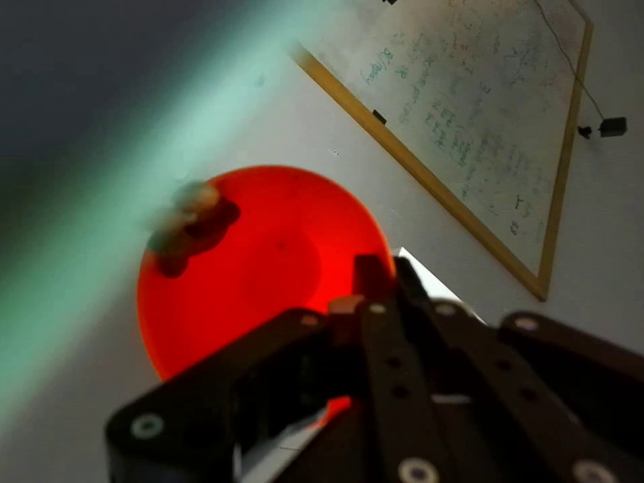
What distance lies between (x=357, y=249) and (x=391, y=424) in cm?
11.8

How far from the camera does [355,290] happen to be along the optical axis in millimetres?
158

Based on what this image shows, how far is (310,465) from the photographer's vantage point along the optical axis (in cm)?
8.1

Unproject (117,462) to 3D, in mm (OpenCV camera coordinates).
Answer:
(-33, 35, 76)

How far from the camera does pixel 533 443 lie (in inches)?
3.07

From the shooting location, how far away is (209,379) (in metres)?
0.10

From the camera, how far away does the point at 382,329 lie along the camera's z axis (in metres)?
0.12

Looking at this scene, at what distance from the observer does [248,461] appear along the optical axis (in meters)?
0.10

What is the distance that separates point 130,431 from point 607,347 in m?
0.10

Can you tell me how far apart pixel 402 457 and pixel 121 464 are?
4.4 centimetres

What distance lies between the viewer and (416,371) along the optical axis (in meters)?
0.10

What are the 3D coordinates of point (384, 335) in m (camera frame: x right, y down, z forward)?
(0.014, 0.021, 0.113)

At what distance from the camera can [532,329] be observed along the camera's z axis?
120 millimetres

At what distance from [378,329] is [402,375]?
2.4 centimetres

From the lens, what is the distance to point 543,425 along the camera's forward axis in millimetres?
82

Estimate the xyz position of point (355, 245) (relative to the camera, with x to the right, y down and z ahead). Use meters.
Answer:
(0.013, 0.001, 0.195)
